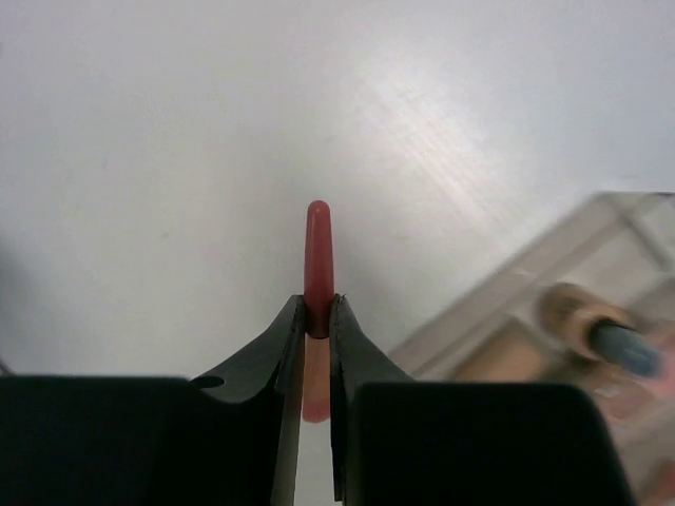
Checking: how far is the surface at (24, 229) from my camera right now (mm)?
349 millimeters
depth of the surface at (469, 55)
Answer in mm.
285 millimeters
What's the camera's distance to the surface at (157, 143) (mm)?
323 millimeters
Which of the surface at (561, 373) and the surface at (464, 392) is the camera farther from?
The surface at (561, 373)
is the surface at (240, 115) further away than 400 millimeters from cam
No
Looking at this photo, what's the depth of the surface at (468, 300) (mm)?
309 millimeters
